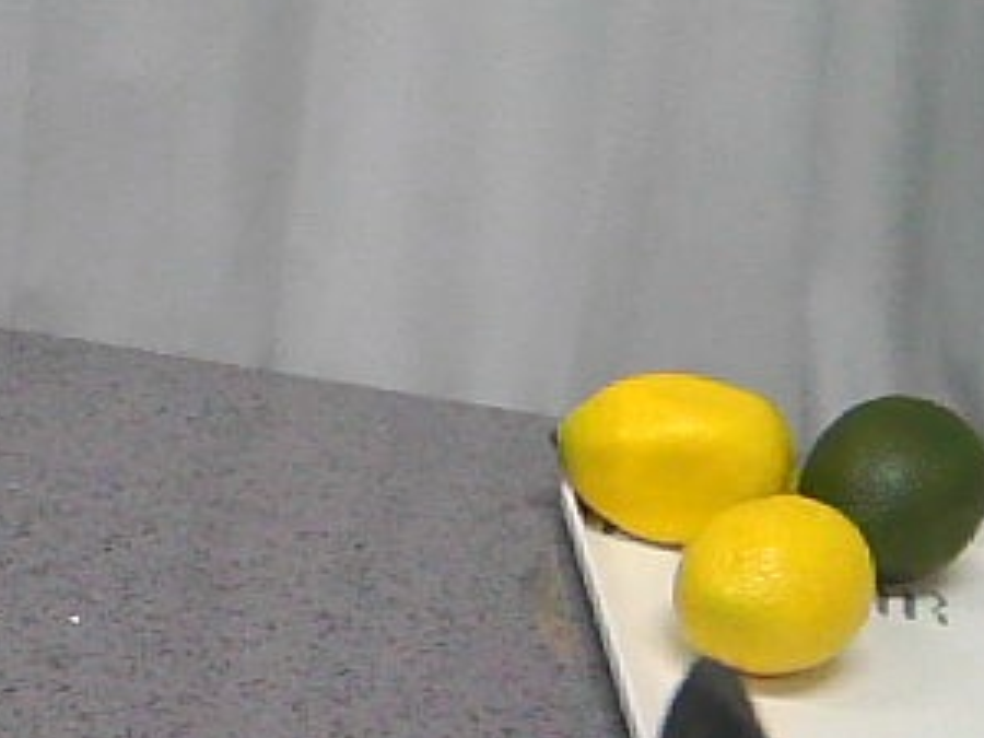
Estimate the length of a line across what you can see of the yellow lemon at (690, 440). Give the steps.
Real size ≈ 7.6 cm
Endpoints: (582, 498), (764, 401)
Size in the image = sqrt((764 - 582)^2 + (498 - 401)^2) = 206 px
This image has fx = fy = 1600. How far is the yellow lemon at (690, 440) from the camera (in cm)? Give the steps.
Distance from the camera = focal length * real size / size in the image = 1600 * 7.6 / 206 = 59.0 cm
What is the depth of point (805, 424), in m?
0.756
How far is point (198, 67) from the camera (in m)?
0.705
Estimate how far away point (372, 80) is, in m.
0.705
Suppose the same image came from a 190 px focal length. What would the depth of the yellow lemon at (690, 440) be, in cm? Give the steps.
Distance from the camera = focal length * real size / size in the image = 190 * 7.6 / 206 = 7.0 cm
